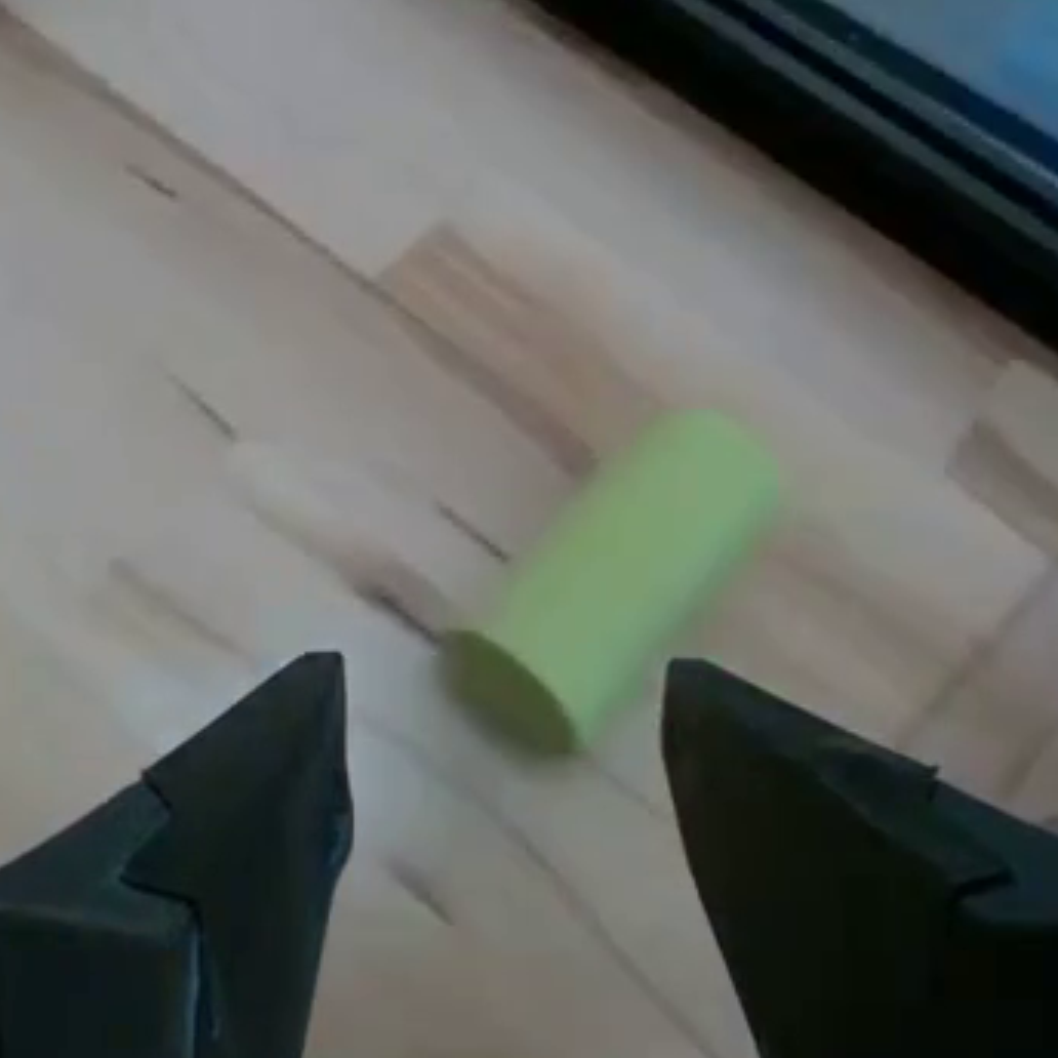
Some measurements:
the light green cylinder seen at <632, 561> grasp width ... 1.2 inches
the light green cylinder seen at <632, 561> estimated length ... 2.9 inches
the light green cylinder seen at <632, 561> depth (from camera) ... 6.8 inches
